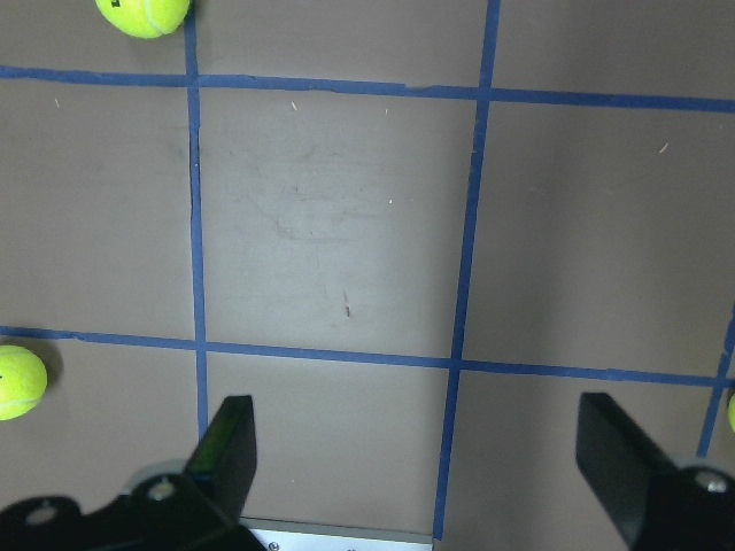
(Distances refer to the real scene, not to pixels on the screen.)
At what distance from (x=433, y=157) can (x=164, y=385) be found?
1.089 feet

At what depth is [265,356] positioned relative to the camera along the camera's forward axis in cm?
50.4

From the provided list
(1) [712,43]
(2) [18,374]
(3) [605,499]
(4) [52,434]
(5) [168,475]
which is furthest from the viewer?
(4) [52,434]

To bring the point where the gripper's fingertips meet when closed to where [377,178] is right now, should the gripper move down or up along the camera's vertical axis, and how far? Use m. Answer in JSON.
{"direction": "up", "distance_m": 0.119}

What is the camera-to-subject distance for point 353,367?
0.50 m

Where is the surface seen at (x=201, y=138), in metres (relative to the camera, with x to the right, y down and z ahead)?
(-0.148, -0.115, 0.454)

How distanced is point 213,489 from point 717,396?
1.697 feet

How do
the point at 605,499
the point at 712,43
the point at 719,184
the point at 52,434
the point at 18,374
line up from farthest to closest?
the point at 52,434
the point at 18,374
the point at 719,184
the point at 712,43
the point at 605,499

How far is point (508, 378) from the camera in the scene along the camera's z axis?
496mm

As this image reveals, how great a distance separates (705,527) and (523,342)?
40.8 centimetres

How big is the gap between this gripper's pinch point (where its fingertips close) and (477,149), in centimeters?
32.6

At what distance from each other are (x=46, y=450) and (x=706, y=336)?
25.45 inches

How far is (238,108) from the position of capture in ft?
1.46

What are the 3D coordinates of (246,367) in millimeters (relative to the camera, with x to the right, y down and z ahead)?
(-123, 89, 508)

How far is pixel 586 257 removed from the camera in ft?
1.52

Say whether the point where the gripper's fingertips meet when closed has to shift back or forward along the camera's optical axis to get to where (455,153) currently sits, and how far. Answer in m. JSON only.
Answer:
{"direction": "forward", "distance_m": 0.287}

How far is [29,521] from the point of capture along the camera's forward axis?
0.09m

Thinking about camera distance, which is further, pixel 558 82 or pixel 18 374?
pixel 18 374

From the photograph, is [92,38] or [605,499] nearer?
[605,499]

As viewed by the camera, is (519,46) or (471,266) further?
(471,266)

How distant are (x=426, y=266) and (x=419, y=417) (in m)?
0.15

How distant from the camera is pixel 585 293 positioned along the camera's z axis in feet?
1.54

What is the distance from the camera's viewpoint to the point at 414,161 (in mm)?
450

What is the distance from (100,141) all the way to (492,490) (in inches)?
19.07

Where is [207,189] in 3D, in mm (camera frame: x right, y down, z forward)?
(-147, -73, 466)

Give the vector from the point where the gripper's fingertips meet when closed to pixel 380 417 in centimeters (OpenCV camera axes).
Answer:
(-0.8, 9.9, 35.5)

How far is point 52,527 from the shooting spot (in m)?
0.09
